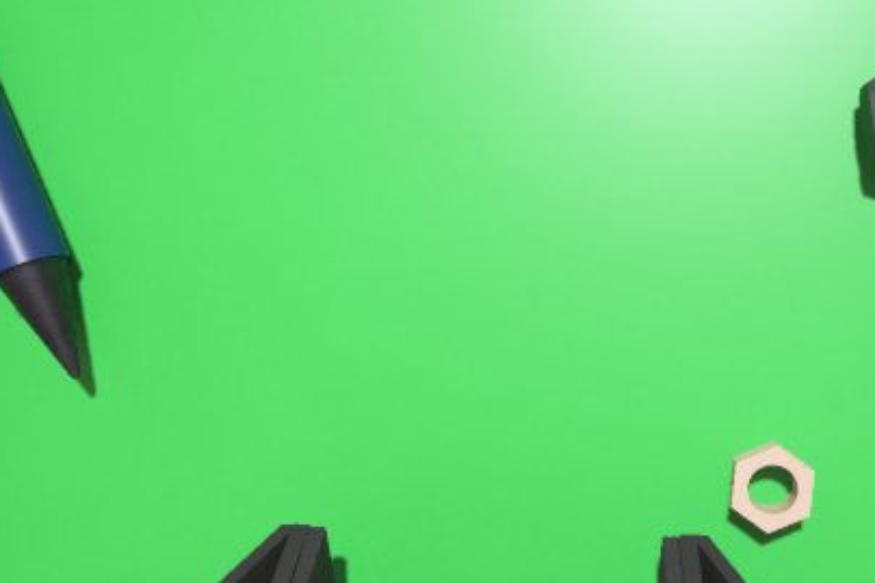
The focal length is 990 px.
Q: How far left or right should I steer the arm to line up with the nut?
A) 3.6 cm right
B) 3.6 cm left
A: A
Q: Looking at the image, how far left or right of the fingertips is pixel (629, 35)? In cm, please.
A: 1.6 cm right
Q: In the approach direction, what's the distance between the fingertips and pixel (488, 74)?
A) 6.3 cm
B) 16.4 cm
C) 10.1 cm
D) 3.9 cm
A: D
